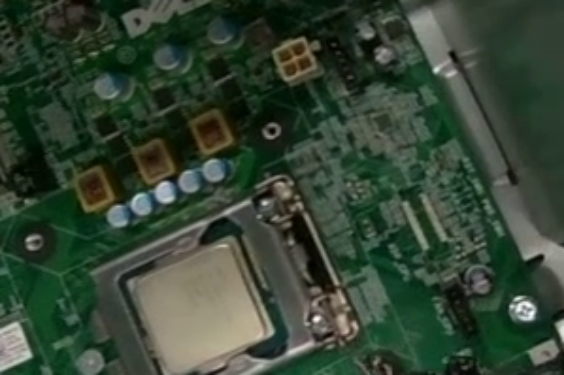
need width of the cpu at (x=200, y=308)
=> 32mm.
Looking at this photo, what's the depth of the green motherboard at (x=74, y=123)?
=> 218mm.
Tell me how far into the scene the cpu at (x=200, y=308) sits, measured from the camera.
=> 206mm.
